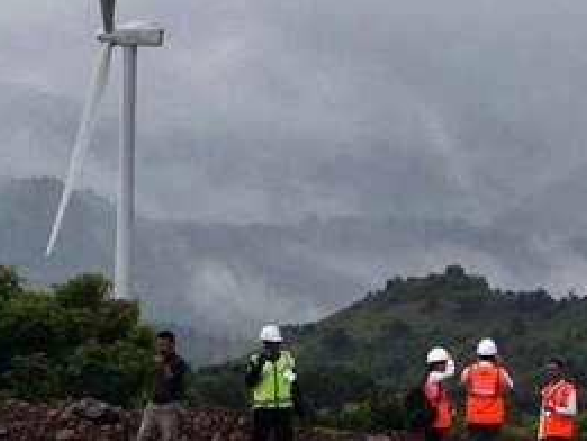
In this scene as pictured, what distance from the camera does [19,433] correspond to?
37.2 m

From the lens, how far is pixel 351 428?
40.8 m

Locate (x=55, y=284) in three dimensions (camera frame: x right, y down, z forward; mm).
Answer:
(-5016, 1351, 56340)

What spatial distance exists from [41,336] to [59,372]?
1.16 meters

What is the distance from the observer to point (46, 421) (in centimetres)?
3738

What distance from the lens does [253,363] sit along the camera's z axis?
1214 inches

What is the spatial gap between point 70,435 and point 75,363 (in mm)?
14728

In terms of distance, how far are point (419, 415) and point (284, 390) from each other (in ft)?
9.23

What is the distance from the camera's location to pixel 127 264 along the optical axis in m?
56.4

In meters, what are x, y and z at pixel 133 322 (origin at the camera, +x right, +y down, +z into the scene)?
(-3.23, 2.07, 54.17)

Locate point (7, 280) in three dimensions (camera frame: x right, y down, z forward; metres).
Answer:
(-5.75, 1.20, 53.84)

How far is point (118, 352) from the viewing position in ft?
171

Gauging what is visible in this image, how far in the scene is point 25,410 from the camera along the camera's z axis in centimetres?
3799

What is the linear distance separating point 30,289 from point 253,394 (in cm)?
2333

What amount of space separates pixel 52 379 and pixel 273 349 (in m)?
21.3

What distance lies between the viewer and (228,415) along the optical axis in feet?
121

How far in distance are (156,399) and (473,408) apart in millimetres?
3796

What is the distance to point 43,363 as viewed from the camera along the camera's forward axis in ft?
170
